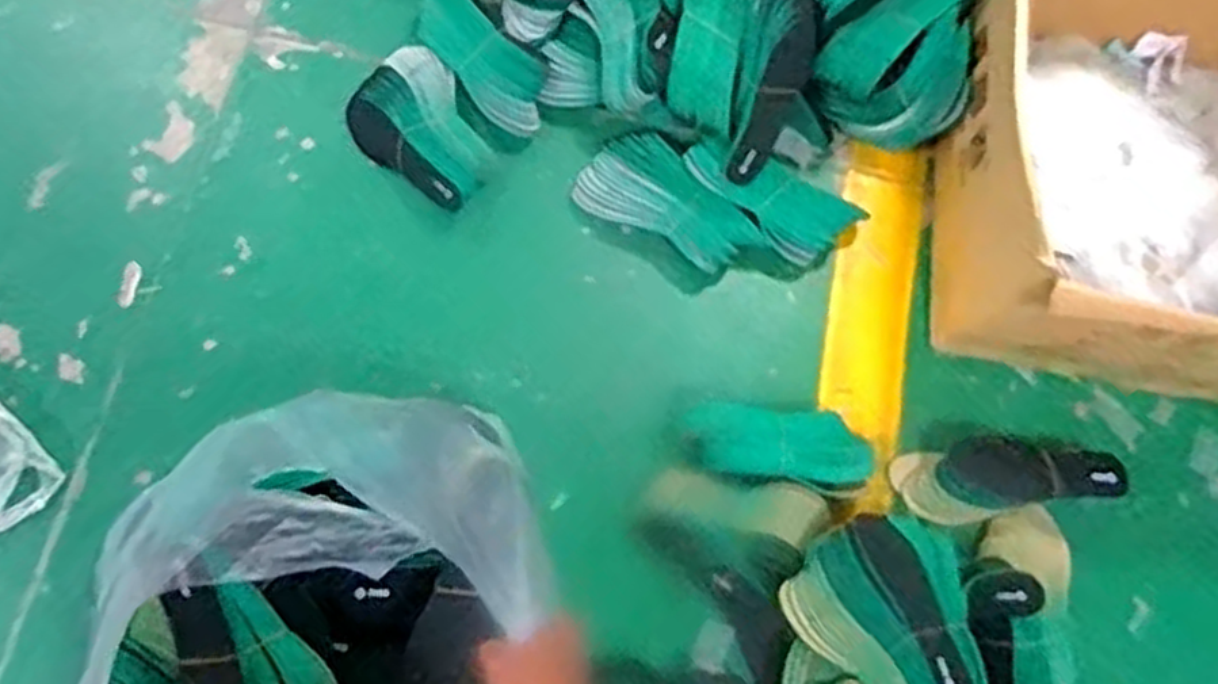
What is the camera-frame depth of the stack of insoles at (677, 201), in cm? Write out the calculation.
Edges: (598, 151), (726, 270)
True size across the line of sight ≈ 28.1 cm
Apparent size = √((726 - 598)² + (270 - 151)²) = 175 px
Focal length ≈ 990 px
Distance from the camera = focal length × true size / apparent size = 990 × 28.1 / 175 = 159.0 cm
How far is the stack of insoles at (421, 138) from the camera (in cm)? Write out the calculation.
Edges: (370, 75), (480, 185)
True size across the line of sight ≈ 25.7 cm
Apparent size = √((480 - 370)² + (185 - 75)²) = 156 px
Distance from the camera = focal length × true size / apparent size = 990 × 25.7 / 156 = 163.1 cm
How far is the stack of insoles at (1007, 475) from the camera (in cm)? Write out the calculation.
Edges: (897, 495), (1112, 455)
True size across the line of sight ≈ 32.6 cm
Apparent size = √((1112 - 897)² + (495 - 455)²) = 219 px
Distance from the camera = focal length × true size / apparent size = 990 × 32.6 / 219 = 147.4 cm
